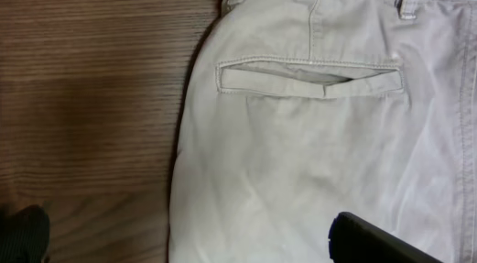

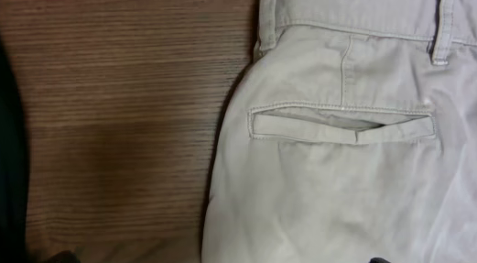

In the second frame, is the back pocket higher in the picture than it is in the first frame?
no
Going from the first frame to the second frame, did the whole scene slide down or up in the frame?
down
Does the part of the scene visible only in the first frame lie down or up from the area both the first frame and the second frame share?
down
